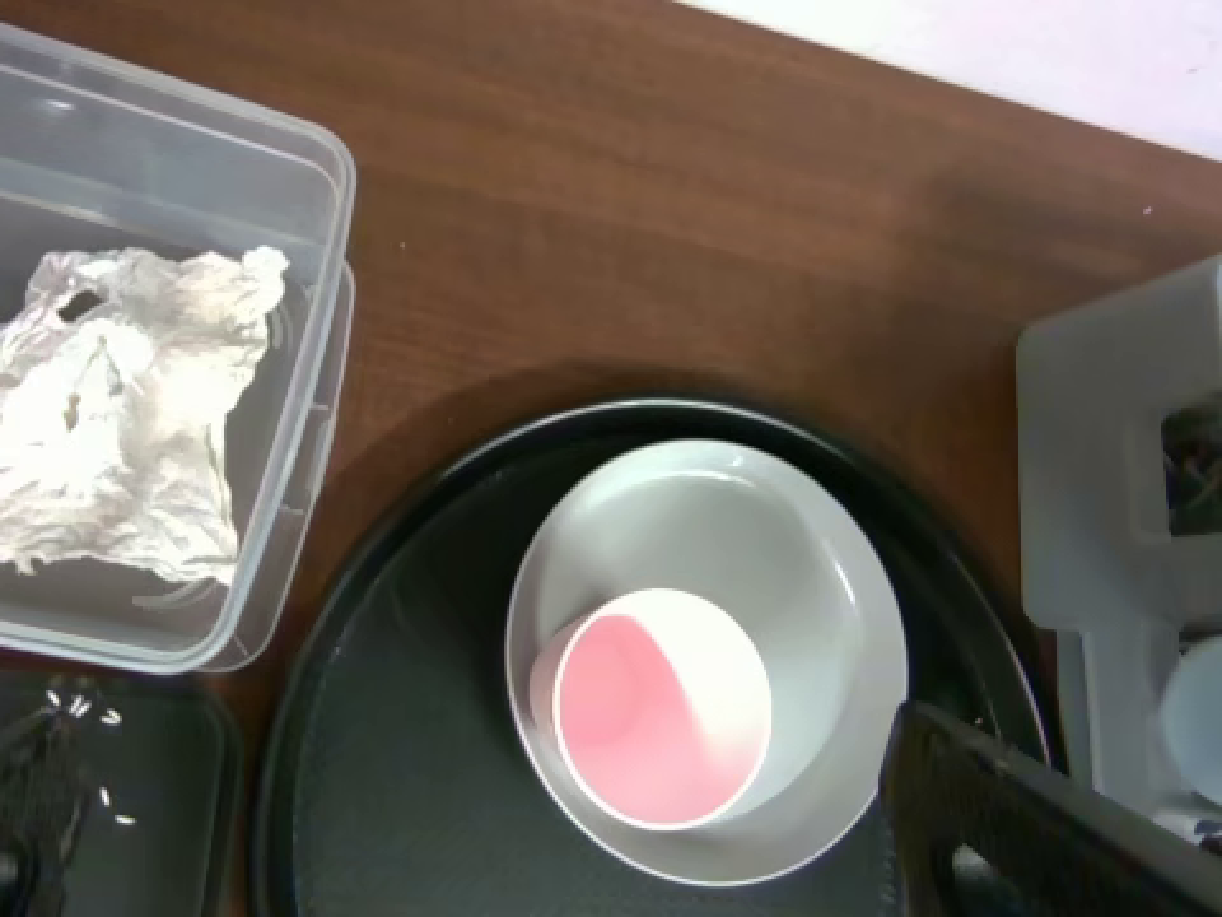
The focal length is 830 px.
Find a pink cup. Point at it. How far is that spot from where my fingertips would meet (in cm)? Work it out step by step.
Where the fingertips would meet: pixel (483, 753), depth: about 9.5 cm
Pink cup: pixel (650, 689), depth: about 28.6 cm
Ahead = object depth - fingertip depth = 28.6 - 9.5 = 19.1 cm
Right of the fingertips: about 5.6 cm
Down from the fingertips: about 4.5 cm
Straight-line distance = sqrt(ahead^2 + right^2 + down^2) = sqrt(19.1^2 + 5.6^2 + 4.5^2) = 20.4 cm
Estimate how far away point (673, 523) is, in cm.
38.2
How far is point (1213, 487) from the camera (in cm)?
35.2
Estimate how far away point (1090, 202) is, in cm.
49.8
